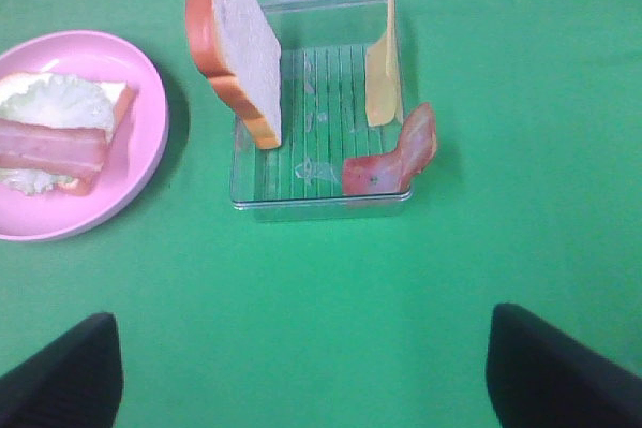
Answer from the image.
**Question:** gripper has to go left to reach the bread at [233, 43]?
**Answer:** yes

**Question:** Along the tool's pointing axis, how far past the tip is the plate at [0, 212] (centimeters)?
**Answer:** 32.4 cm forward.

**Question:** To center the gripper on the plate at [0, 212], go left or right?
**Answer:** Left, I think.

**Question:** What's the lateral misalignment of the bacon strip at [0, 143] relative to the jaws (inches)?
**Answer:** About 9.6 in to the left, I think.

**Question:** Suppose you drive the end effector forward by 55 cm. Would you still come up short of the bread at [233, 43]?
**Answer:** no

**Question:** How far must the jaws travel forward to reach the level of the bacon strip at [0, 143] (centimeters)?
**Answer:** 34.8 cm forward.

